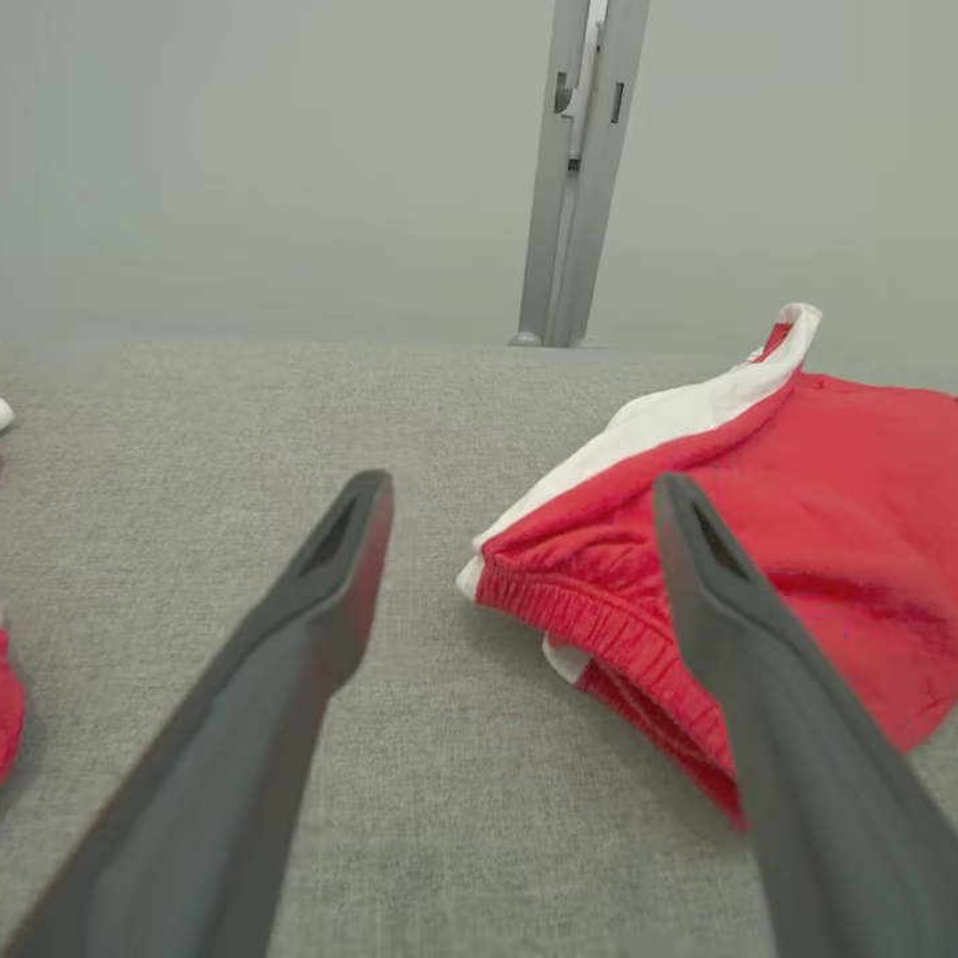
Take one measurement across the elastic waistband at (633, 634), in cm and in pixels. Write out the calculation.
Real size ≈ 1.8 cm
Opposite edges: (608, 671), (648, 613)
Size in pixels = √((648 - 608)² + (671 - 613)²) = 70 px
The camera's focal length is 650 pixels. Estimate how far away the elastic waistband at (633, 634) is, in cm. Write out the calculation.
Distance from the camera = focal length × real size / size in pixels = 650 × 1.8 / 70 = 16.7 cm
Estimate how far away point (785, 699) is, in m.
0.068
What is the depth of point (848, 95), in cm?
62.7
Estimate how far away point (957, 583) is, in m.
0.211
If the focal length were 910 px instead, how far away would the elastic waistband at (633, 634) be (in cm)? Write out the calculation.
Distance from the camera = focal length × real size / size in pixels = 910 × 1.8 / 70 = 23.4 cm
